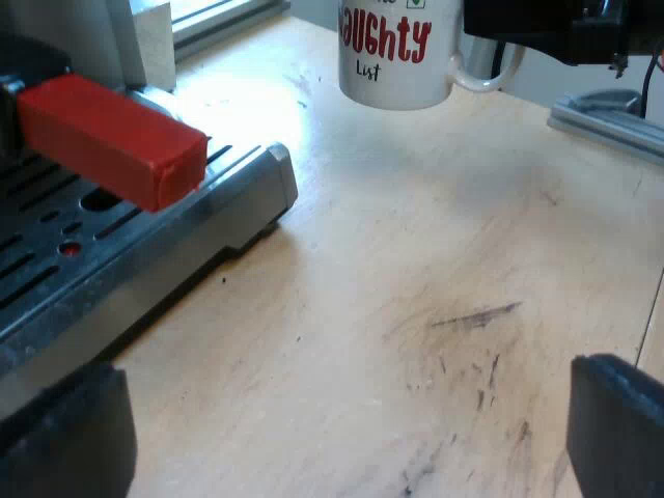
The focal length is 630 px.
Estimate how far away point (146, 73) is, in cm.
51.7
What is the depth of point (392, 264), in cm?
42.4
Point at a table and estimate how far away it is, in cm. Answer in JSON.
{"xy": [415, 259], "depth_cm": 43.1}
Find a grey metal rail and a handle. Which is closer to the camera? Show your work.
Grey metal rail: pixel (607, 116), depth ≈ 58.2 cm
Handle: pixel (109, 135), depth ≈ 15.2 cm
Depths: 15.2 < 58.2
Answer: handle
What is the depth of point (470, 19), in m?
0.358
